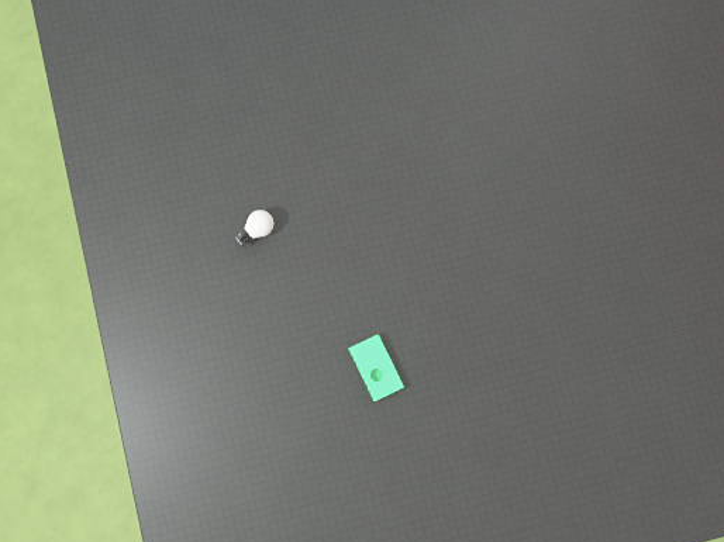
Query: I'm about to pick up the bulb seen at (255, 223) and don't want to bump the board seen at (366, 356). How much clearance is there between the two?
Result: 6.1 inches
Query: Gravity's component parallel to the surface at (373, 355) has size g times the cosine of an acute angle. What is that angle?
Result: 90°
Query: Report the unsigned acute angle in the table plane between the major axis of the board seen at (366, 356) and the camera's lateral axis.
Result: 64°
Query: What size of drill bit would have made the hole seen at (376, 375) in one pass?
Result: 0.5 inches
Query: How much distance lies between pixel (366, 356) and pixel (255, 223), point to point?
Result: 7.4 inches
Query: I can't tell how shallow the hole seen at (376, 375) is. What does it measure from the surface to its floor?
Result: 0.3 inches
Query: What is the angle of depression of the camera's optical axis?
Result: 77°
